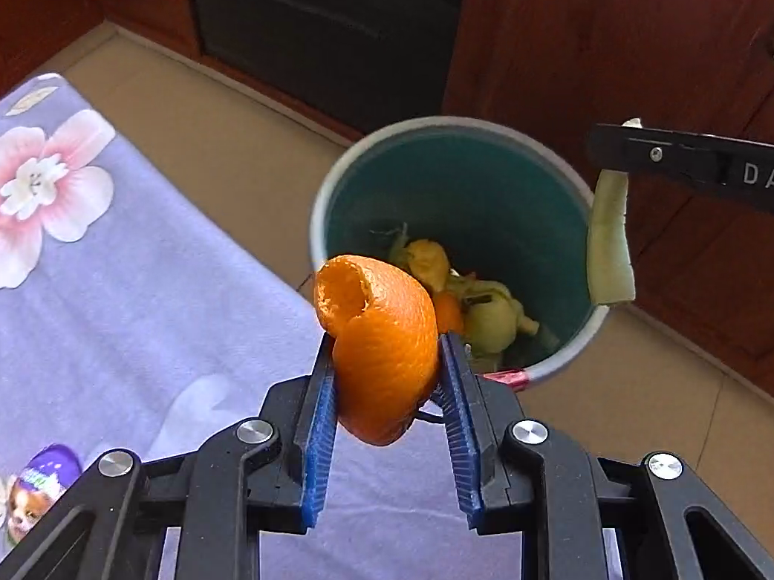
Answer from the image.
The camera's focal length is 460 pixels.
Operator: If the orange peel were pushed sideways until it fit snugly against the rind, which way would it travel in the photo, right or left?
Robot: right
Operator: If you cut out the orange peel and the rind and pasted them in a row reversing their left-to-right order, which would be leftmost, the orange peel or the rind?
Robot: the rind
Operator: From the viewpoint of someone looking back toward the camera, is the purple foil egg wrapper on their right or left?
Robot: right
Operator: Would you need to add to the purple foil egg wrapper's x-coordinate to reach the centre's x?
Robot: yes
